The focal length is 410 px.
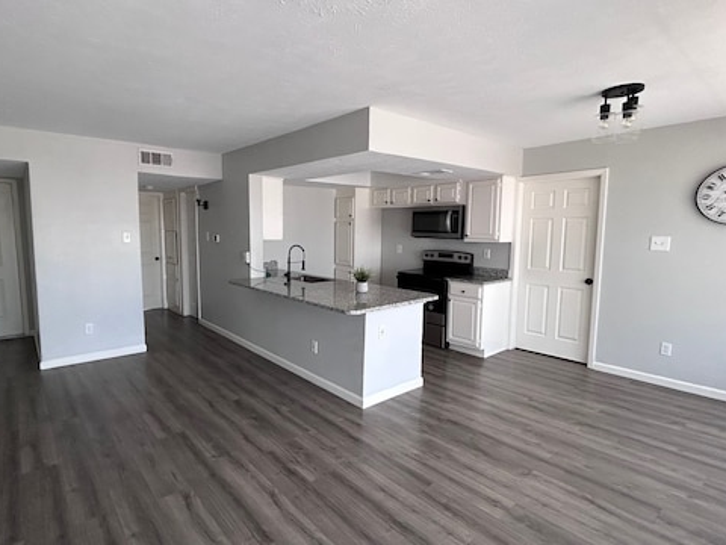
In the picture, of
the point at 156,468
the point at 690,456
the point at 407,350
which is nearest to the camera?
the point at 156,468

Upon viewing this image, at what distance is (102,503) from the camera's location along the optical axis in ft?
6.91

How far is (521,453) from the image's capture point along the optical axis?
293 cm

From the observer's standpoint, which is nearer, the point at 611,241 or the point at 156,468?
the point at 156,468

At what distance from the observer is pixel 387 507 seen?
2266 mm

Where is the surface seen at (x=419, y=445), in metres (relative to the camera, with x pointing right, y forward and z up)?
(0.38, 2.93, -1.21)

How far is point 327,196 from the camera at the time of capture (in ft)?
21.9

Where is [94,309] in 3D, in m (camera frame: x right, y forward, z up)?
(-2.99, 4.25, -0.41)

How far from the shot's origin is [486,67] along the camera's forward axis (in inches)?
98.2

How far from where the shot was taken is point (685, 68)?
8.78 feet

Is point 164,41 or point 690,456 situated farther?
point 690,456

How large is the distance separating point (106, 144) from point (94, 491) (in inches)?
138

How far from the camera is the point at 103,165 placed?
13.7ft

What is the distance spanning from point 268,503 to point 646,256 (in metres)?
4.13

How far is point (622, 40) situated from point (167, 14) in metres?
2.21

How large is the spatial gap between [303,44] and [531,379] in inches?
148

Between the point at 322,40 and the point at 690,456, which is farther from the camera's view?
the point at 690,456

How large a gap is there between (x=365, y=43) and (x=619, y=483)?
2926mm

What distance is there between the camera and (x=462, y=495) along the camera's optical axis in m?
2.42

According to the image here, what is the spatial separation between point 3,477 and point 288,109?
3.14m

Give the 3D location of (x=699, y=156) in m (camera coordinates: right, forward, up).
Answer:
(2.94, 4.00, 1.02)

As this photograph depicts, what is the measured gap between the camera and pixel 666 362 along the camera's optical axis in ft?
14.1

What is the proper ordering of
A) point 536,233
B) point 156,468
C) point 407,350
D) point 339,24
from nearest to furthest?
point 339,24, point 156,468, point 407,350, point 536,233
